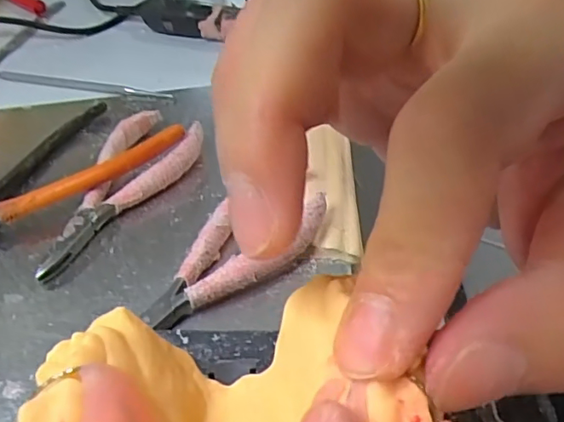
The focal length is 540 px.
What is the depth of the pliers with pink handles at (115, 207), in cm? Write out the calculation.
Edge pixels: (36, 269), (202, 136)
Actual span ~ 11.8 cm
Apparent span = sqrt((202 - 36)**2 + (269 - 136)**2) = 213 px
Depth = focal length * actual span / apparent span = 540 * 11.8 / 213 = 29.9 cm
